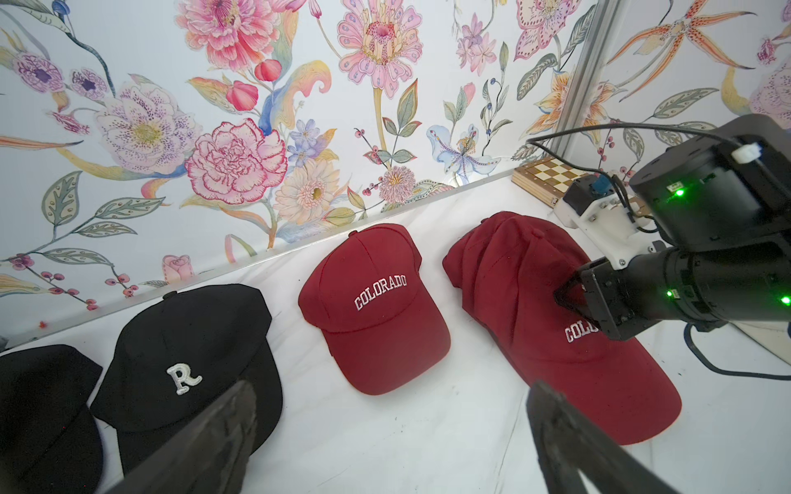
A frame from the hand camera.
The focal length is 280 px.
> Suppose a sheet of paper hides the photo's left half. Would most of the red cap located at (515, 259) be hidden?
no
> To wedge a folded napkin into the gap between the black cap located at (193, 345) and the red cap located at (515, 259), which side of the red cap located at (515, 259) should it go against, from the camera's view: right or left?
left
